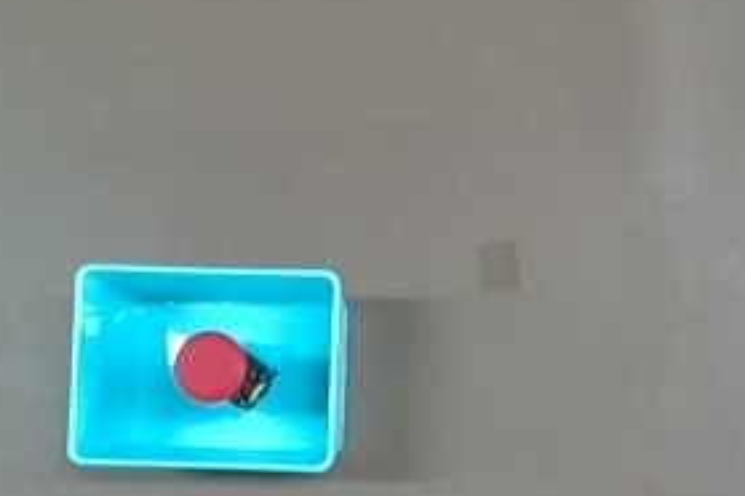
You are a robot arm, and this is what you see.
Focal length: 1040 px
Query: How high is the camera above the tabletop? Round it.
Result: about 62 cm
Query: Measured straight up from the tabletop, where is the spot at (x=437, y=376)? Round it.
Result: about 0 cm
